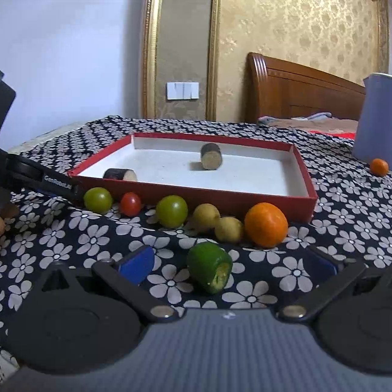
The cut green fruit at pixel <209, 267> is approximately 0.035 metres in width.
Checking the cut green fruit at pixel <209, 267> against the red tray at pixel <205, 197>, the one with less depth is the cut green fruit.
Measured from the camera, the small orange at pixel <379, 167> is 0.394 metres away.
